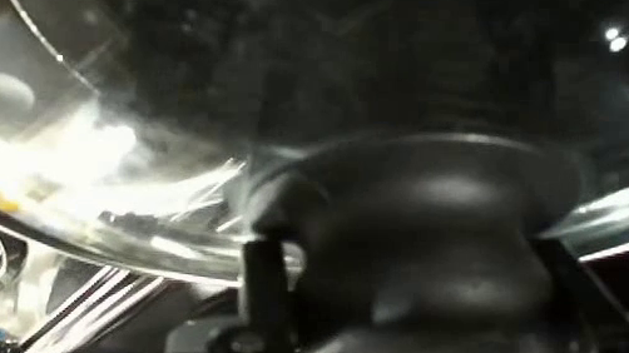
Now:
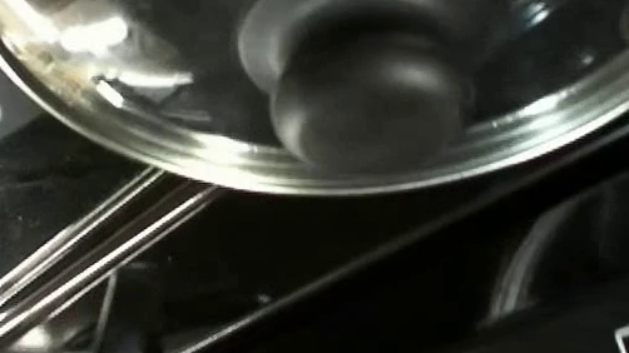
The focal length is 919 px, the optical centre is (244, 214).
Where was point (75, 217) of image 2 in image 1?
hidden
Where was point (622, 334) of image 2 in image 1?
out of view
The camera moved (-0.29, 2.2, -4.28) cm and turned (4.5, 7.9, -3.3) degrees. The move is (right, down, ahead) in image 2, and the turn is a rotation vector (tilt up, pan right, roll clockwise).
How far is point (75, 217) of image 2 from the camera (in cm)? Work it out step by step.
Same point in image 1: hidden, so can't triangulate
Depth by eye ≈ 50.4 cm
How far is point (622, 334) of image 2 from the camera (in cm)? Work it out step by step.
Same point in image 1: out of view, so can't triangulate
Depth by eye ≈ 22.9 cm
